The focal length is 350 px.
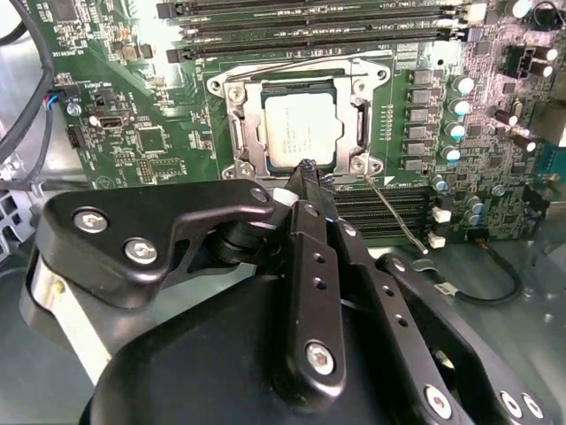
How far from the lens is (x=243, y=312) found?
74mm

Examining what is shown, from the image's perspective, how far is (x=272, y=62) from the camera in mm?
192

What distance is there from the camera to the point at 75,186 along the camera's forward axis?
25.3 cm

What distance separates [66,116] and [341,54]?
0.548ft

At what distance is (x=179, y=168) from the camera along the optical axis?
227 mm

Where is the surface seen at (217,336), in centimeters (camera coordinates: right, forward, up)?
(-1.2, 6.5, -2.4)

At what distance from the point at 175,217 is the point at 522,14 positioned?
0.195 m

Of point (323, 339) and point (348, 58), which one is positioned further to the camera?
point (348, 58)

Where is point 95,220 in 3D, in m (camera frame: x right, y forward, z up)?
(-0.038, 0.072, -0.002)

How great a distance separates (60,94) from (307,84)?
136mm

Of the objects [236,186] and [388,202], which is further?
[388,202]

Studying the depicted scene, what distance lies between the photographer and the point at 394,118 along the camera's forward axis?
0.679ft

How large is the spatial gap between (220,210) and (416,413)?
0.064m

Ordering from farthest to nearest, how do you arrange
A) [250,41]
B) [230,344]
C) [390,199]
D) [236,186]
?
[390,199] → [250,41] → [236,186] → [230,344]

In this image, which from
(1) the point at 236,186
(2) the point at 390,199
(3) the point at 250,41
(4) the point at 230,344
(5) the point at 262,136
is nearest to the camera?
(4) the point at 230,344

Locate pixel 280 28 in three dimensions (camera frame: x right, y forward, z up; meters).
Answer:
(0.000, 0.183, 0.095)

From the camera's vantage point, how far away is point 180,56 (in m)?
0.193

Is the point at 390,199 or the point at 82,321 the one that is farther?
the point at 390,199

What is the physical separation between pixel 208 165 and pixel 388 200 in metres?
0.121

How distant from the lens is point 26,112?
173 millimetres

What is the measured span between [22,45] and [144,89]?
3.07 inches

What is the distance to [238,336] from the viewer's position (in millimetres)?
67

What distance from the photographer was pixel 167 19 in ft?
0.584
